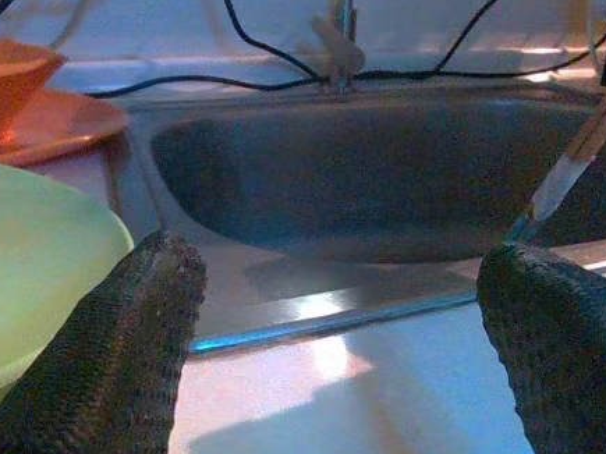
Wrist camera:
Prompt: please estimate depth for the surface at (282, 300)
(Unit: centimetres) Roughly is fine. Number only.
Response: 21

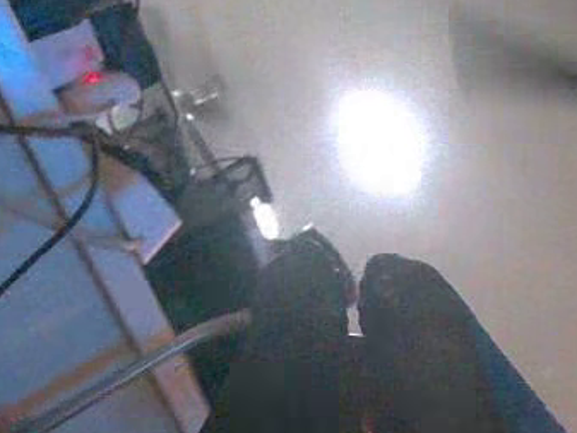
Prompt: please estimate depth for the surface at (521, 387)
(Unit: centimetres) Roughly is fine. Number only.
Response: 7

